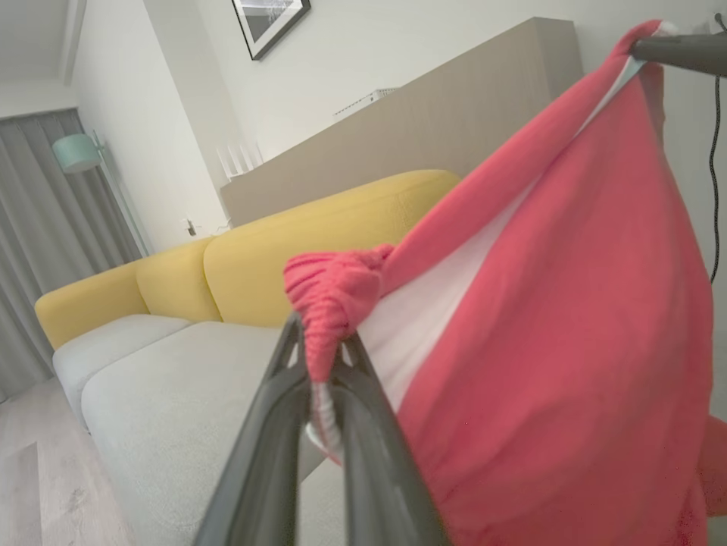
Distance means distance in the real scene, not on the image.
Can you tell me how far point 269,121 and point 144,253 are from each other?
2048 millimetres

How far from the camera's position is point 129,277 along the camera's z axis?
228.9 cm

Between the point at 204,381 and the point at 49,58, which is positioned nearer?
the point at 204,381

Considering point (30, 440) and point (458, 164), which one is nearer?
point (458, 164)

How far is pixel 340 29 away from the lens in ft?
4.405

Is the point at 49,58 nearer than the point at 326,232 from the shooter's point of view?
No

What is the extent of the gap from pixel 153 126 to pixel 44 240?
1581 mm

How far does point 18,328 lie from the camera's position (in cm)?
246.0

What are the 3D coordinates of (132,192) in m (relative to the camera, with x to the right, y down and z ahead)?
(-1.760, -0.622, 2.645)

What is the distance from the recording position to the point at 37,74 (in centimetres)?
258.1

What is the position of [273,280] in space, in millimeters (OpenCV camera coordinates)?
(-284, 25, 1150)

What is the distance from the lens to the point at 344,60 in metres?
1.377

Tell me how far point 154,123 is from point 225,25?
66.8cm

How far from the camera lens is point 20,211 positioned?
252.8 centimetres

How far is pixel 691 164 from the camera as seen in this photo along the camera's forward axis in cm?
89.6

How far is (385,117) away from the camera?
1059 mm

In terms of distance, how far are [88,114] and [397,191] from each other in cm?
311.5

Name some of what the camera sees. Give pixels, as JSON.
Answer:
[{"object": "garment", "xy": [560, 334]}]
